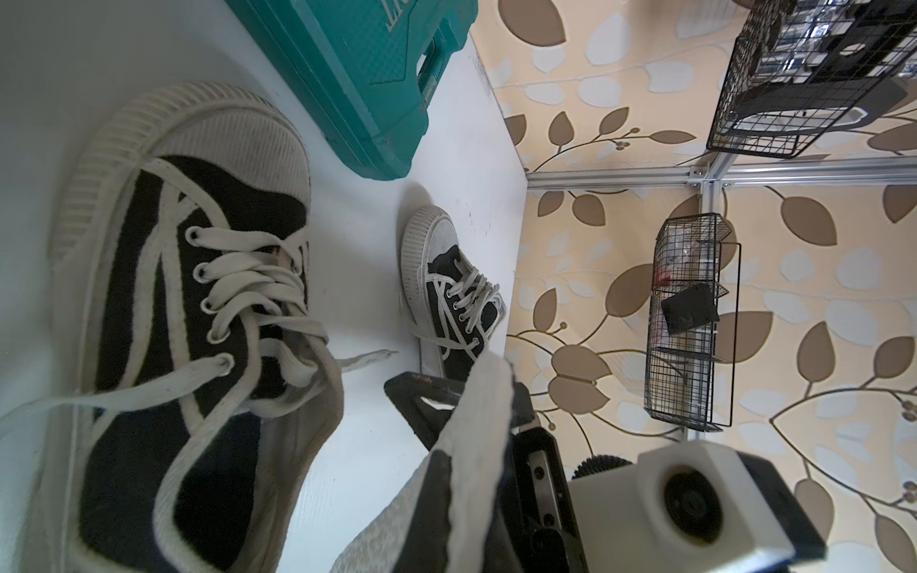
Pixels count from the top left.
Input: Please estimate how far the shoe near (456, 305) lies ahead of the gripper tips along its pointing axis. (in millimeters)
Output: 245 millimeters.
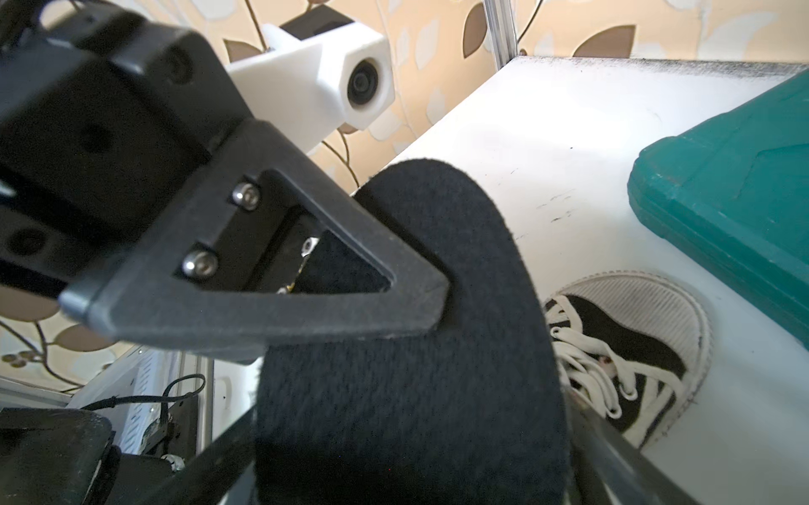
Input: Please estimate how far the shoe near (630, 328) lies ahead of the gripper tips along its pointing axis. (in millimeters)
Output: 79 millimeters.
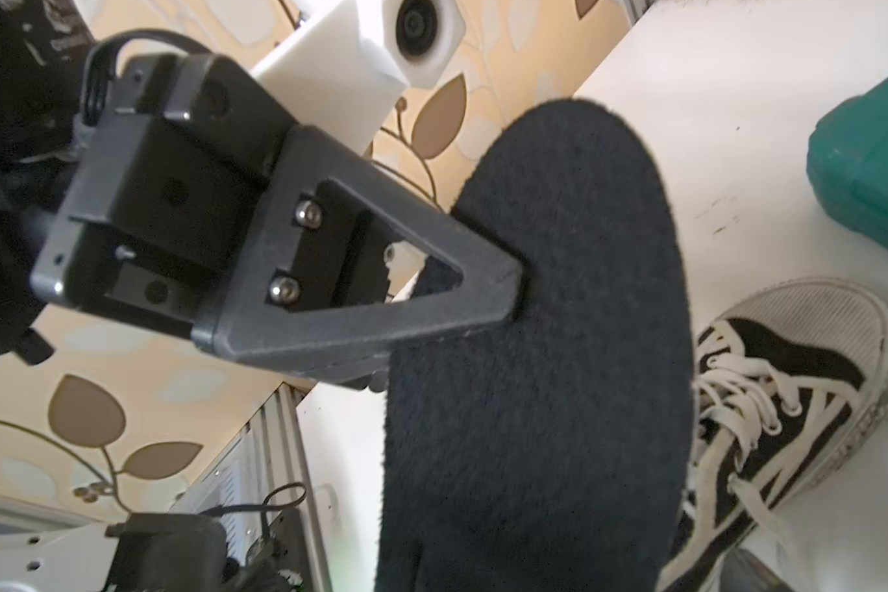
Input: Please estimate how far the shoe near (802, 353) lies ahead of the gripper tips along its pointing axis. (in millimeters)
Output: 140 millimeters.
